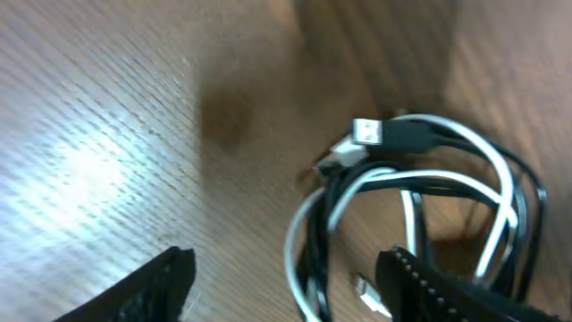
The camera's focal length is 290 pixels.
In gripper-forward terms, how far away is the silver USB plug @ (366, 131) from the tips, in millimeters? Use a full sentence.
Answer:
In the gripper's forward direction, the gap from the tips to the silver USB plug @ (366, 131) measures 62 millimeters.
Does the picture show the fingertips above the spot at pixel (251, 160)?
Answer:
No.
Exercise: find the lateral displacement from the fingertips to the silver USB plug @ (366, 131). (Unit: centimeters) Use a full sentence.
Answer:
The side offset from the fingertips to the silver USB plug @ (366, 131) works out to 3.9 centimeters right.
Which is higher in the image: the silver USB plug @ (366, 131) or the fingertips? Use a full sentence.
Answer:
In the image, the silver USB plug @ (366, 131) appears higher than the fingertips.
